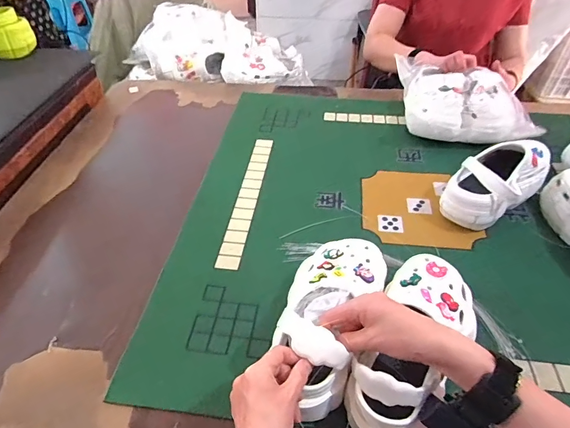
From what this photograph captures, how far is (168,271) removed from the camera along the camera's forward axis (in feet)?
1.973

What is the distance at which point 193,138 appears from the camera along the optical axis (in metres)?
0.941

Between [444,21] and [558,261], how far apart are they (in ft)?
2.725

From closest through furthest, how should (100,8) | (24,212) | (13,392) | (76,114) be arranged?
(13,392)
(24,212)
(76,114)
(100,8)

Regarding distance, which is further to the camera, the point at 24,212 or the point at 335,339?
the point at 24,212

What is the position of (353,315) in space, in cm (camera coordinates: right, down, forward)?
(7.1, 10.5, 38.8)

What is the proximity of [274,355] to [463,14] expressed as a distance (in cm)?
117.9

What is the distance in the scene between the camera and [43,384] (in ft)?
1.570

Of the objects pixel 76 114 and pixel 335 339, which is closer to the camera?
pixel 335 339

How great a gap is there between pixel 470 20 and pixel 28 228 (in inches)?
48.81

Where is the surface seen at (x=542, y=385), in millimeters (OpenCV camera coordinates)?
(327, 219, 469)

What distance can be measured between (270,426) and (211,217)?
1.470 feet

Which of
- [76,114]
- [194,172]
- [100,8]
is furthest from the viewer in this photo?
[100,8]

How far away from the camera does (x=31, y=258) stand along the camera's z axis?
638 mm

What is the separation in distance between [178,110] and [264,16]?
1.861 m

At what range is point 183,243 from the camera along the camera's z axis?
0.653 m

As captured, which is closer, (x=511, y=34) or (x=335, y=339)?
(x=335, y=339)

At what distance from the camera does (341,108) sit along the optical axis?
1.043 m

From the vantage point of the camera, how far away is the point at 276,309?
56.4cm

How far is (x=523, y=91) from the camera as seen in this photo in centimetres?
244.3

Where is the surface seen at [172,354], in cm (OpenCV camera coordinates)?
(-15.2, 19.0, 50.3)

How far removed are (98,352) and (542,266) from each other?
727 mm

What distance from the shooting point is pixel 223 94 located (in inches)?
44.15
